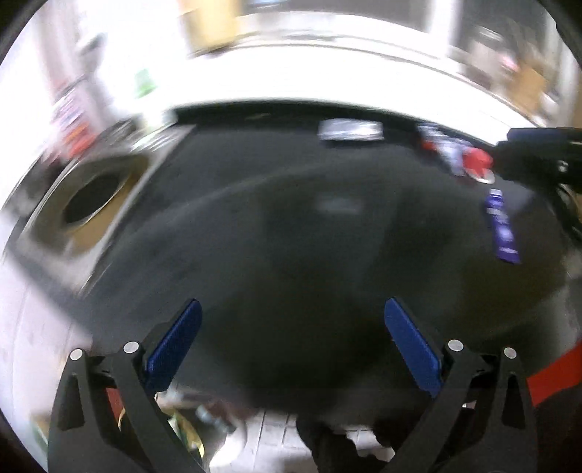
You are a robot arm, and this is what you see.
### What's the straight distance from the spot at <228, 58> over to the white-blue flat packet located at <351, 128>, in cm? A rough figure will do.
about 31 cm

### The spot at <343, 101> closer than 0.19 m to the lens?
no

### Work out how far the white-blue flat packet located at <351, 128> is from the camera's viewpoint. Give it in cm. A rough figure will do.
about 41 cm

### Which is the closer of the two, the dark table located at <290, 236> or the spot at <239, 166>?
the dark table located at <290, 236>

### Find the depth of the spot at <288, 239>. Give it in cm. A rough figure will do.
about 27 cm

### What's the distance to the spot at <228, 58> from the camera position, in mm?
about 359 mm

